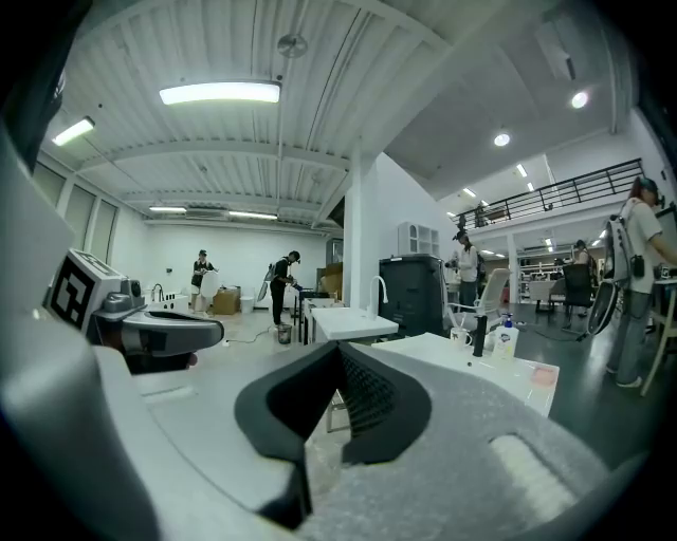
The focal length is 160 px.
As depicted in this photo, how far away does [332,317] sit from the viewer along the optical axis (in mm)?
1216

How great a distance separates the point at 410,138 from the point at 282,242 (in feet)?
17.541

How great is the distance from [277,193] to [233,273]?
110.72 inches

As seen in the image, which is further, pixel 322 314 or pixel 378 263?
pixel 378 263

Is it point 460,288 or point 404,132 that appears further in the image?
point 404,132

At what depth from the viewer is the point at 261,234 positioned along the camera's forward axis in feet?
14.567

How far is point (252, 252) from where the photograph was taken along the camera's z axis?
4.344 metres

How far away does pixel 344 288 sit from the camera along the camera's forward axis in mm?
2479

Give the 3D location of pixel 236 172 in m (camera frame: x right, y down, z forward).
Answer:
(-1.815, -1.662, 2.319)

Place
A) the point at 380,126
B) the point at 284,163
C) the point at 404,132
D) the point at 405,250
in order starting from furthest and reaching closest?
1. the point at 404,132
2. the point at 405,250
3. the point at 284,163
4. the point at 380,126

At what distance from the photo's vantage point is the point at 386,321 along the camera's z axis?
105.6 cm

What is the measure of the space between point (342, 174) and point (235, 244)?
3.725m

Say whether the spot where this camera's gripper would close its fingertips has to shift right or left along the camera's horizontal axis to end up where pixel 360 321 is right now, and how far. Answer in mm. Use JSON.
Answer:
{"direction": "right", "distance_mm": 162}

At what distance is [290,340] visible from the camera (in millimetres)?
2414

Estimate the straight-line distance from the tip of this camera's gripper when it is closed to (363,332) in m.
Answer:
0.866

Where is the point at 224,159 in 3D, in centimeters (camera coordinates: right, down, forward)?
(-179.9, -169.6, 192.6)

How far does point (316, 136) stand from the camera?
1676 millimetres

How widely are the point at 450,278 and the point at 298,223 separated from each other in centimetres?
432.0

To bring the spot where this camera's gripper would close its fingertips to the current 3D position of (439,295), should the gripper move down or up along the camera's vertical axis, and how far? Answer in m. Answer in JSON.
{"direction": "down", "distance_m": 0.234}

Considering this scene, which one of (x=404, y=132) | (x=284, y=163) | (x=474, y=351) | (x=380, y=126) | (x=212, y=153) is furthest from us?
(x=404, y=132)

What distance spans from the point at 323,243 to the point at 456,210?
21.913ft

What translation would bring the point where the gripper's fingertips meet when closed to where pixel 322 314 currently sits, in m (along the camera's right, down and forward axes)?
(-0.132, 0.361, 1.213)

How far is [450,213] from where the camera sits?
6741 mm

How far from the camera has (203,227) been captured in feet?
12.658

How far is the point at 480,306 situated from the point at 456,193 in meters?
7.793

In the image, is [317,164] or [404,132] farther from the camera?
[404,132]

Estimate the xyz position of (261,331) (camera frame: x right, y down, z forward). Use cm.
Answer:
(-151.5, 129.8, 285.0)
